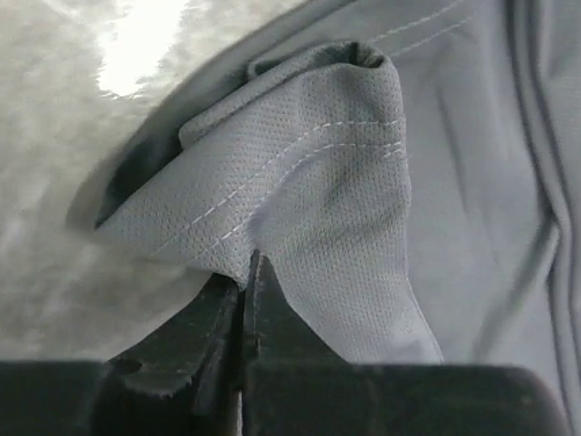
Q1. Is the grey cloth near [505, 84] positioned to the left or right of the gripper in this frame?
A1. Right

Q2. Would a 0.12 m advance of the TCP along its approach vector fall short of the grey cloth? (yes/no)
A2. No

